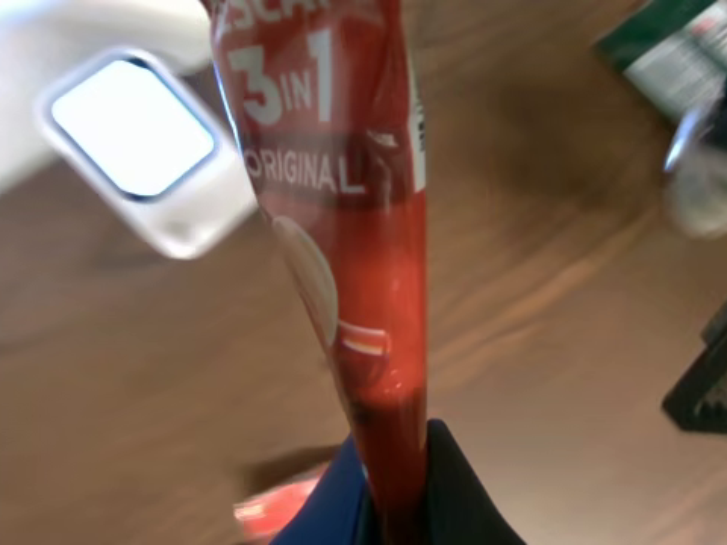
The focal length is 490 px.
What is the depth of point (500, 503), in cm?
35.5
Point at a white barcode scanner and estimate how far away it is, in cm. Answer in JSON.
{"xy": [135, 130], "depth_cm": 32.9}
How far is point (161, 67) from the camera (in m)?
0.333
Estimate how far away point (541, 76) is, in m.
0.446
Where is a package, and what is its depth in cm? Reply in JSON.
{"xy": [314, 65], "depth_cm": 4.9}
